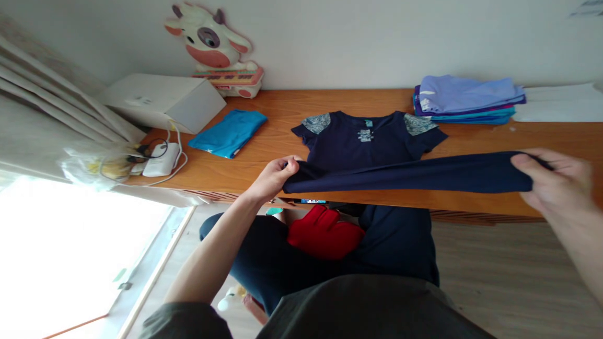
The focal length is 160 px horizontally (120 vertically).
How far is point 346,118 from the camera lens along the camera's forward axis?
54.2cm

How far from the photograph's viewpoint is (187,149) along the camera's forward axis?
58.9 cm

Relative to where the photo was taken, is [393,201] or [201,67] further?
[201,67]

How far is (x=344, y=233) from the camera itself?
1.855ft

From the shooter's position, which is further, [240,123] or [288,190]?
[240,123]

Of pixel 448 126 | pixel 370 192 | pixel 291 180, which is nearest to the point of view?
pixel 291 180

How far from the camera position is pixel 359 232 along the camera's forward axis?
1.866ft

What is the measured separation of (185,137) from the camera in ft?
1.963

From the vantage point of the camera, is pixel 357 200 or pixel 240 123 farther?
pixel 240 123

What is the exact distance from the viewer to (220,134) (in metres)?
0.571

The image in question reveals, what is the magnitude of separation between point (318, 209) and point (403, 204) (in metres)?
0.368

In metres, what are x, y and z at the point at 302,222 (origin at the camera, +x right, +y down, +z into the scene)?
(0.008, 0.278, 0.651)

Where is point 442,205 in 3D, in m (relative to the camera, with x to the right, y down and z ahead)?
(0.343, 0.117, 0.370)

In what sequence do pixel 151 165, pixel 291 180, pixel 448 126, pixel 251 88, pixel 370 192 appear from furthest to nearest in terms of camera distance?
pixel 251 88
pixel 151 165
pixel 448 126
pixel 370 192
pixel 291 180

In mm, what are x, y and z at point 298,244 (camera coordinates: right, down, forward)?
(-7, 347, 570)

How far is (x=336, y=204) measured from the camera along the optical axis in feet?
2.222

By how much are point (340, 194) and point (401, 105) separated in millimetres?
495

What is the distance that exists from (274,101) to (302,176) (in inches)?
21.78

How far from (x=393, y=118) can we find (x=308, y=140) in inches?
11.72

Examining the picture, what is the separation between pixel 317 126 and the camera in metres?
0.537

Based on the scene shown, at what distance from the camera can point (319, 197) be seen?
16.58 inches

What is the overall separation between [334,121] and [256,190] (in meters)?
0.416

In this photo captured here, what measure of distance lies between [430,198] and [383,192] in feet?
0.377
